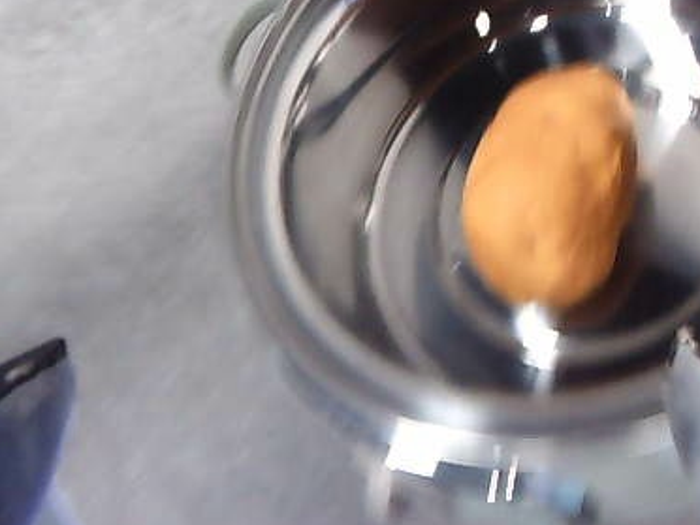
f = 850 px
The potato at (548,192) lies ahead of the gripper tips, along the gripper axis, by 16.5 cm.
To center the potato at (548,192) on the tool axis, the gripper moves 6.3 cm right and 3.4 cm down.
